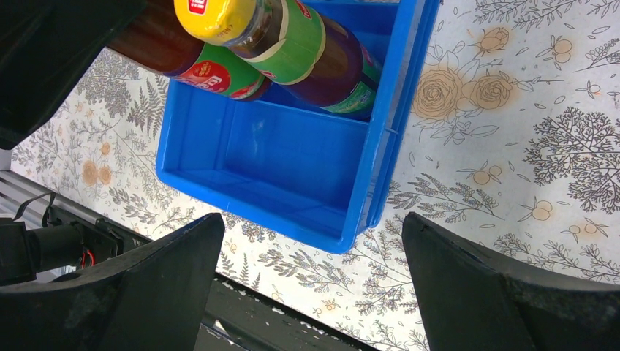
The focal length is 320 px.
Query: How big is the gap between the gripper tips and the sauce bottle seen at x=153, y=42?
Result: Roughly 4.9 inches.
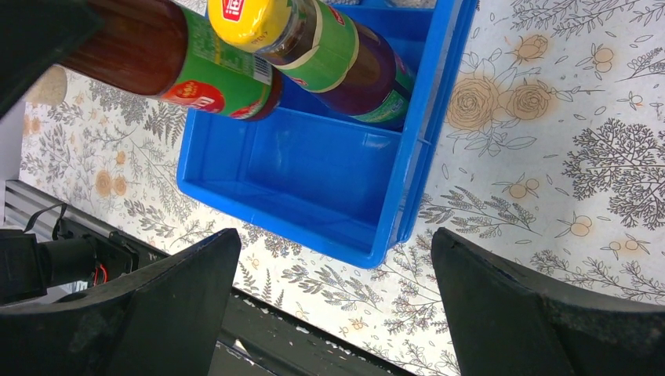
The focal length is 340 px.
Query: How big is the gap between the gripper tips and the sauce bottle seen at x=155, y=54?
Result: Roughly 4.6 inches.
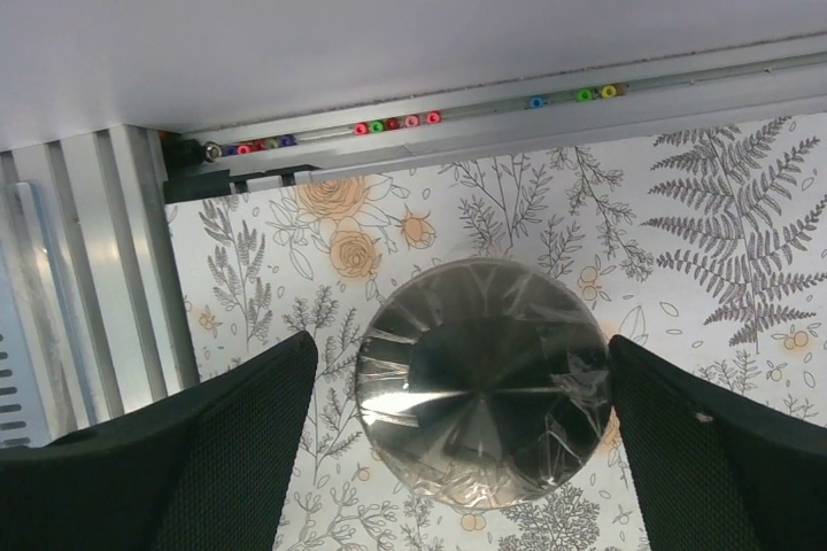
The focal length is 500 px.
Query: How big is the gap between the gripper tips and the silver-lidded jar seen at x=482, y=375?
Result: Roughly 0.9 inches.
